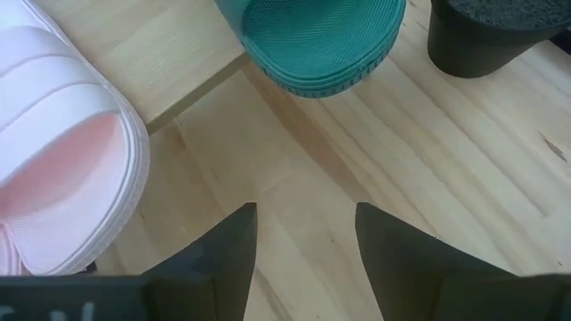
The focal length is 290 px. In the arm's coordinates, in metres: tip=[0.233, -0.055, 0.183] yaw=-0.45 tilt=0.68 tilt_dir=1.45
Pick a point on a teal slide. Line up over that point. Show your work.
Teal slide: at (318, 43)
Spot straight below the gripper: (341, 233)
Error right in the image ≈ 0.003 m
Error up in the image ≈ 0.093 m
Image right, in the arm's axes = (cos(yaw), sin(yaw)) = (cos(-0.45), sin(-0.45)) = (0.900, -0.435)
Image up, in the arm's axes = (-sin(yaw), cos(yaw)) = (0.435, 0.900)
Move = error right × image right + error up × image up = 0.003 × (0.900, -0.435) + 0.093 × (0.435, 0.900) = (0.043, 0.082) m
Goal = tip + move = (0.233, -0.055) + (0.043, 0.082) = (0.276, 0.027) m
Length of the move = √(0.043² + 0.082²) = 0.093 m
Lined up before the move (within 0.02 m)? 0.093 ≥ 0.02, so no
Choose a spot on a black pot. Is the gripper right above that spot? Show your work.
Black pot: at (473, 47)
Spot straight below the gripper: (341, 233)
Error right in the image ≈ 0.126 m
Error up in the image ≈ 0.156 m
Image right, in the arm's axes = (cos(yaw), sin(yaw)) = (cos(-0.45), sin(-0.45)) = (0.900, -0.435)
Image up, in the arm's axes = (-sin(yaw), cos(yaw)) = (0.435, 0.900)
Move = error right × image right + error up × image up = 0.126 × (0.900, -0.435) + 0.156 × (0.435, 0.900) = (0.181, 0.086) m
Goal = tip + move = (0.233, -0.055) + (0.181, 0.086) = (0.414, 0.031) m
Length of the move = √(0.181² + 0.086²) = 0.200 m
Lined up (within 0.02 m)? 0.200 ≥ 0.02, so no
